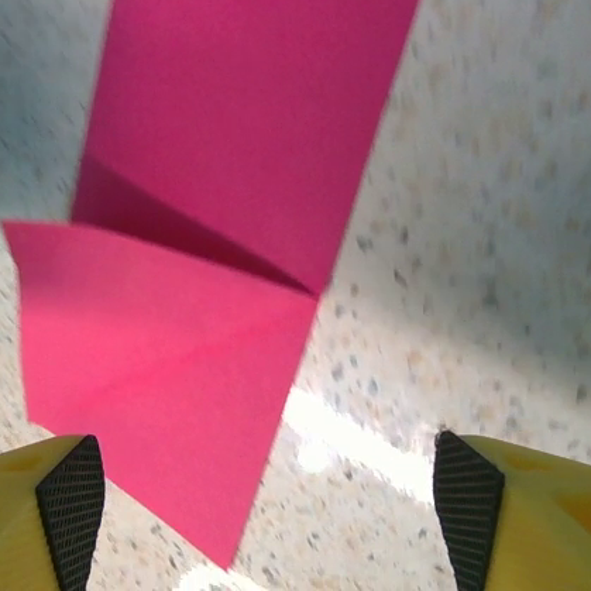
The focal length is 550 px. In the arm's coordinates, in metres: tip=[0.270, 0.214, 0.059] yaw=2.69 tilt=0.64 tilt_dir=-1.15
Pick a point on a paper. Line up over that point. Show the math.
Paper: pixel (257, 30)
Going straight down, the gripper lands at: (376, 381)
Error right in the picture ≈ -0.032 m
Error up in the picture ≈ 0.093 m
Picture right, in the arm's axes = (cos(yaw), sin(yaw)) = (cos(2.69), sin(2.69)) = (-0.900, 0.436)
Picture up, in the arm's axes = (-sin(yaw), cos(yaw)) = (-0.436, -0.900)
Move = error right × picture right + error up × picture up = -0.032 × (-0.900, 0.436) + 0.093 × (-0.436, -0.900) = (-0.012, -0.098) m
New position = tip + move = (0.270, 0.214) + (-0.012, -0.098) = (0.258, 0.116) m
Length of the move = √((-0.012)² + (-0.098)²) = 0.099 m
Lined up to begin with (within 0.02 m)? 0.099 ≥ 0.02, so no
